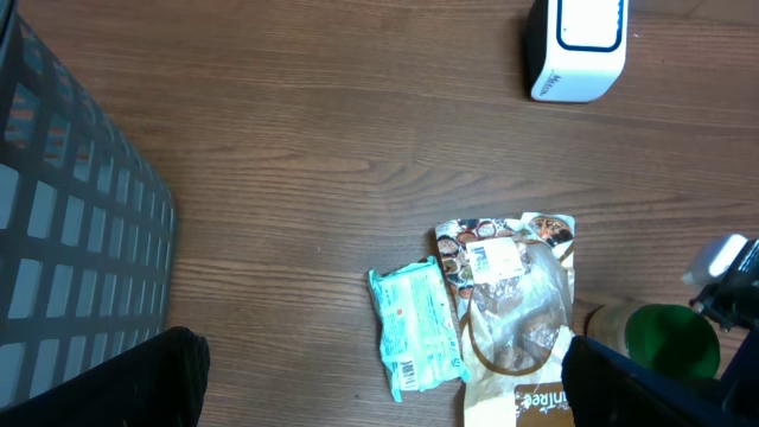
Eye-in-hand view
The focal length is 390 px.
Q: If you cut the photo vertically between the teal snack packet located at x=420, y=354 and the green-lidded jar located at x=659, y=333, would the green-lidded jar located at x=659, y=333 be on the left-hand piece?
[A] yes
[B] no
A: [B] no
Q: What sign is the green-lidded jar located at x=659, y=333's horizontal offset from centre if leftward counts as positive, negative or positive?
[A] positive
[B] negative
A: [B] negative
